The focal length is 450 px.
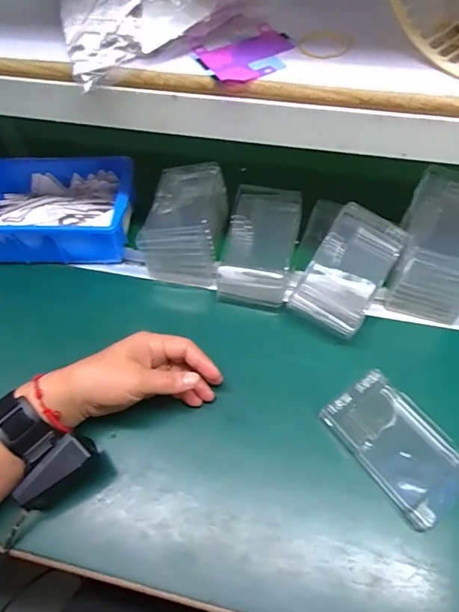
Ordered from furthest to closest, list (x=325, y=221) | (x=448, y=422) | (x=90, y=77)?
(x=325, y=221)
(x=448, y=422)
(x=90, y=77)

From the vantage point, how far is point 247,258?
1.732ft

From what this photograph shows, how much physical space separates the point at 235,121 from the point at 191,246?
178 millimetres

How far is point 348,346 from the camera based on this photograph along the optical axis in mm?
470

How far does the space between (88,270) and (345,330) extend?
11.90 inches

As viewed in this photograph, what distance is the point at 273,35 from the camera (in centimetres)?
38.0

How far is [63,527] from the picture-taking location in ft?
1.26

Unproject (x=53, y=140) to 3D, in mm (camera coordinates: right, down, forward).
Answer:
(-251, -236, 637)

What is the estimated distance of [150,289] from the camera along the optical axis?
20.46 inches

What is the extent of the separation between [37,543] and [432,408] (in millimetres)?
389

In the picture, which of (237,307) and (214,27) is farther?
(237,307)

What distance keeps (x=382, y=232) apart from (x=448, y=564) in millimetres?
331

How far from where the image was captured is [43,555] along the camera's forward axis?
14.66 inches

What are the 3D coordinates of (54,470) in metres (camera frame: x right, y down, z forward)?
(-0.143, 0.135, 0.365)

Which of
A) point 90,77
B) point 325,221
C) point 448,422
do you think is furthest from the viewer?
point 325,221

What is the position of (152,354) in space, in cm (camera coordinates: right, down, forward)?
(-7.0, 4.3, 40.2)

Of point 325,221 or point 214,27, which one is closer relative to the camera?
point 214,27

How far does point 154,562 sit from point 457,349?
0.36 meters

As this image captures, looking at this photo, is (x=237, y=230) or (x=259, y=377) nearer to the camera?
(x=259, y=377)

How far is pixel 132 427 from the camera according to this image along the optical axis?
429mm

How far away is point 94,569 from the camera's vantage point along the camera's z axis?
36.3cm

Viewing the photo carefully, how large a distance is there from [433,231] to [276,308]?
0.18 meters

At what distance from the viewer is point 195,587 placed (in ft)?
1.16
